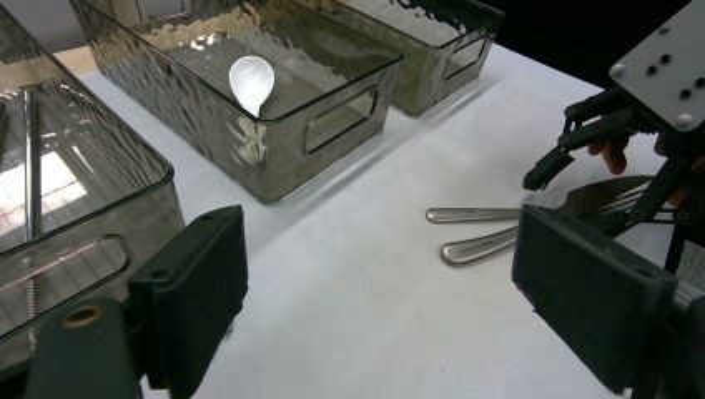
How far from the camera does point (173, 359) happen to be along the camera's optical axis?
0.07 m

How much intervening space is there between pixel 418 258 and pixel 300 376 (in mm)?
111

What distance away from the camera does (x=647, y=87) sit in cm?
21.9

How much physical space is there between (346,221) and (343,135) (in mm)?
71

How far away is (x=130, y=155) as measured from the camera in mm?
216

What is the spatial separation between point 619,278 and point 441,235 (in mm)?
207

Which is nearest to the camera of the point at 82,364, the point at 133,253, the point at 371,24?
the point at 82,364

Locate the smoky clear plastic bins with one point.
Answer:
(275, 125)

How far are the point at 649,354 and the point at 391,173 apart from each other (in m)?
0.25

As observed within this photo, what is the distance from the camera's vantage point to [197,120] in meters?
0.27

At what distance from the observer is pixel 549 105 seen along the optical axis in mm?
435

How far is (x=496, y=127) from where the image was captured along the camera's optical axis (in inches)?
15.12

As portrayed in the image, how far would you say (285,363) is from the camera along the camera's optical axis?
19.7 cm

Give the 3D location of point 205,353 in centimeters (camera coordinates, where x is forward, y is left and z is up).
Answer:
(7.3, 3.0, -3.1)

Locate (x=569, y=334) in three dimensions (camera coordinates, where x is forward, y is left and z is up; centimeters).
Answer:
(8.0, -4.8, -3.0)

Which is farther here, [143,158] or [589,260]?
[143,158]

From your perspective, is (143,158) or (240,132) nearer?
(143,158)

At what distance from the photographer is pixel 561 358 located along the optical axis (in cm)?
21.8
